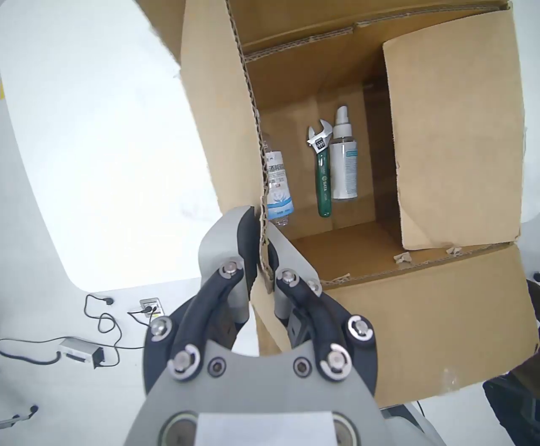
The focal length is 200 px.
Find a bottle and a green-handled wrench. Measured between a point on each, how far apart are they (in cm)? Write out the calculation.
Bottle: at (344, 153), depth ≈ 29.0 cm
Green-handled wrench: at (319, 141), depth ≈ 30.7 cm
Offset across the image ≈ 3.9 cm
Depth offset = 30.7 - 29.0 = 1.7 cm
Total distance = sqrt(offset across the image^2 + depth offset^2) = sqrt(3.9^2 + 1.7^2) = 4.3 cm
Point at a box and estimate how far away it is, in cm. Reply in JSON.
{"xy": [428, 81], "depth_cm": 17.9}
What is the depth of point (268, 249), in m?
0.117
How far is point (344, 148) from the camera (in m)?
0.288
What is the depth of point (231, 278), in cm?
8.8
